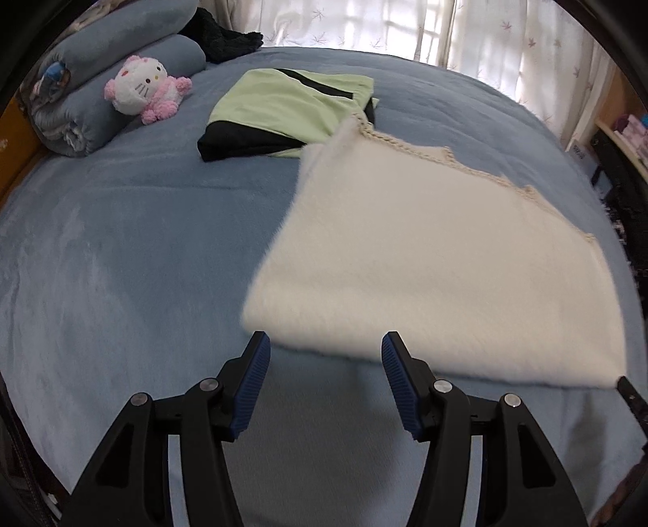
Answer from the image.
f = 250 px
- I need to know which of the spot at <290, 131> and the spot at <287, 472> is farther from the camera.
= spot at <290, 131>
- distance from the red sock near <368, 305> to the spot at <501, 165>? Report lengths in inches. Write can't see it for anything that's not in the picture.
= can't see it
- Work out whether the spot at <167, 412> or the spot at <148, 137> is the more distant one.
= spot at <148, 137>
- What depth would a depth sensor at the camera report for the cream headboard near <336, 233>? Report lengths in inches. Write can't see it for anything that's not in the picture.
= can't see it
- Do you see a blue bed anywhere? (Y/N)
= Y
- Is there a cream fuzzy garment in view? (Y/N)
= Y
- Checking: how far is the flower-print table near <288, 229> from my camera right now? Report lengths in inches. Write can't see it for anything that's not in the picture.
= can't see it
